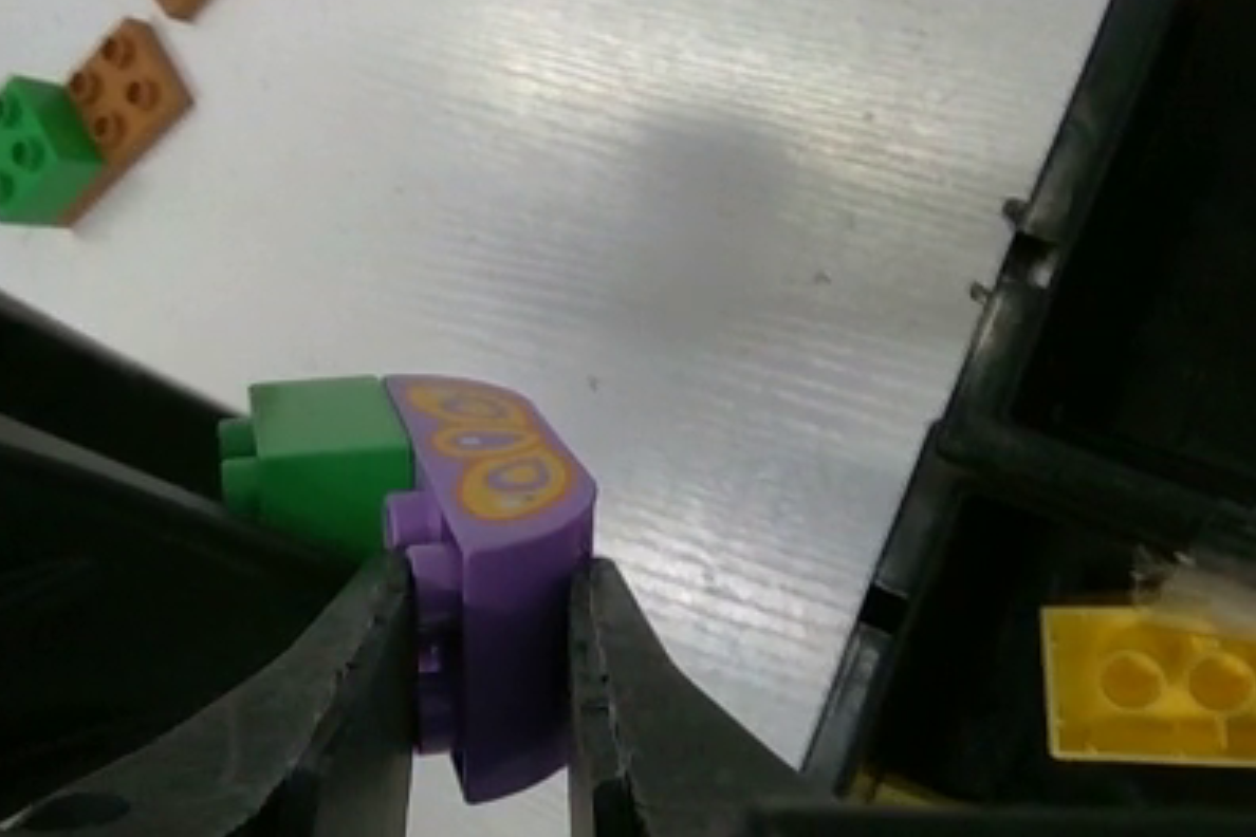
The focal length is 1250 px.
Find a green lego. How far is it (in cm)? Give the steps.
Pixel: (318, 454)
Opposite edges: (223, 467), (413, 467)
Apparent size = 413 − 223 = 190 px
Actual size ≈ 2.4 cm
Distance = focal length × actual size ÷ apparent size = 1250 × 2.4 ÷ 190 = 15.8 cm
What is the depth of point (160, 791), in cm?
7.9
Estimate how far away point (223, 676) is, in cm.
14.8
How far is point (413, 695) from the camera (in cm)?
9.9
